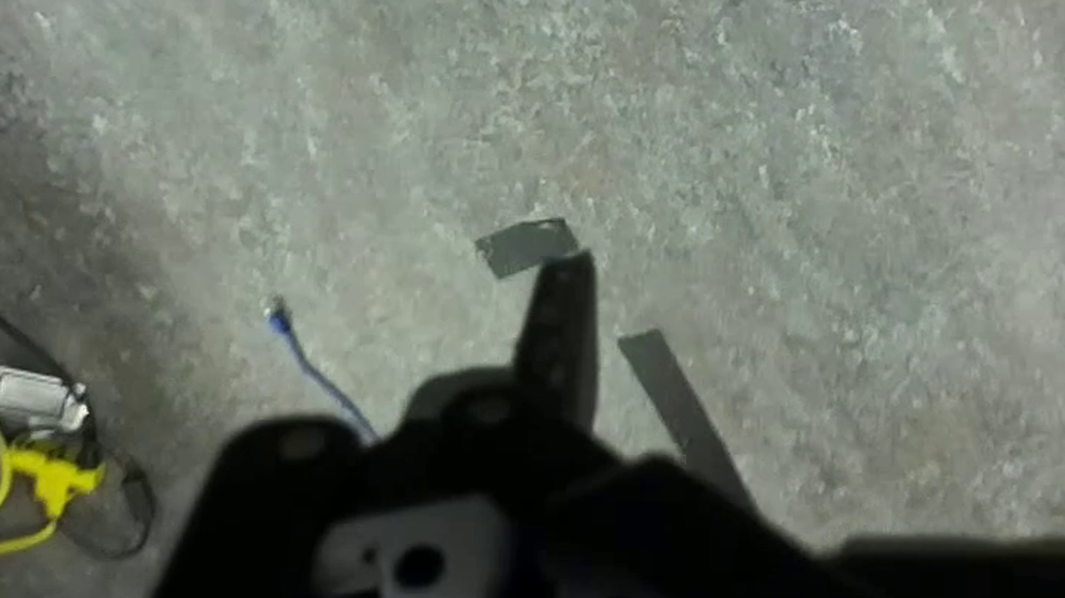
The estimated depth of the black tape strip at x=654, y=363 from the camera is 112.3 cm.
